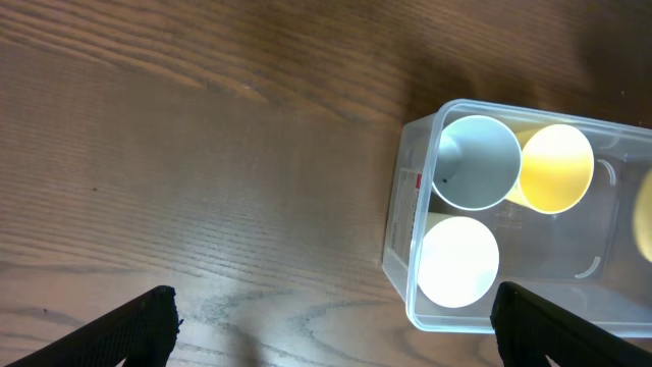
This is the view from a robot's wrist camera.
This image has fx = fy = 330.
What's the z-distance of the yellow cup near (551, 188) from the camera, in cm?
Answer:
30 cm
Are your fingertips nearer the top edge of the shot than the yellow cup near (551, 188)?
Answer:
no
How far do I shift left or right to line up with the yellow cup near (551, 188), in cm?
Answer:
right: 21 cm
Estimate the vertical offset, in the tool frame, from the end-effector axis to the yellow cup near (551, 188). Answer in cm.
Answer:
down: 6 cm
